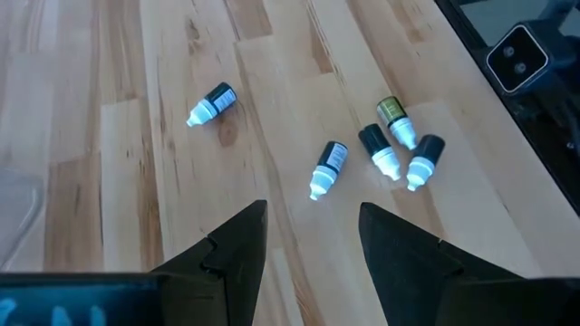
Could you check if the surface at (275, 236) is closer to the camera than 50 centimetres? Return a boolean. true
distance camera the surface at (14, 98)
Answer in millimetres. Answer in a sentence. The z-distance from the camera to the surface at (14, 98) is 276 millimetres.
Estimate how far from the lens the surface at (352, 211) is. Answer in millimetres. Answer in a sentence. The estimated depth of the surface at (352, 211) from the camera is 230 millimetres.
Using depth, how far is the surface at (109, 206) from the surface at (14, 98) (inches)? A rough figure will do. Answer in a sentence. Measured in 3D, the distance from the surface at (109, 206) to the surface at (14, 98) is 6 inches.
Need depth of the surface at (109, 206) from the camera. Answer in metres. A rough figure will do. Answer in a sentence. The range from the camera to the surface at (109, 206) is 0.23 metres.
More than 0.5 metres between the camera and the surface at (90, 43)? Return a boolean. false
